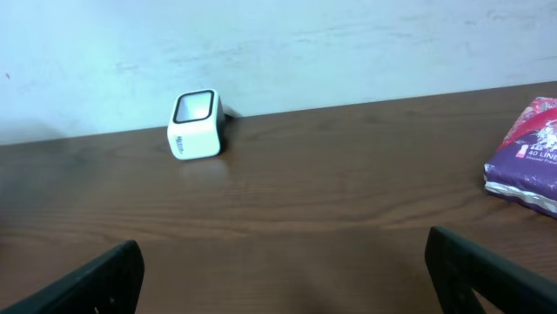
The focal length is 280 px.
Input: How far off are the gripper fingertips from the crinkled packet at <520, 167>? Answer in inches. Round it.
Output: Approx. 12 inches
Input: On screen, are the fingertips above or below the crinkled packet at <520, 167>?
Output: Below
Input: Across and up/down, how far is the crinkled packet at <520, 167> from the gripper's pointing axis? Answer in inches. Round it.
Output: Right 10 inches, down 2 inches
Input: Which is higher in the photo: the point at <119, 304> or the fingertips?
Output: The fingertips
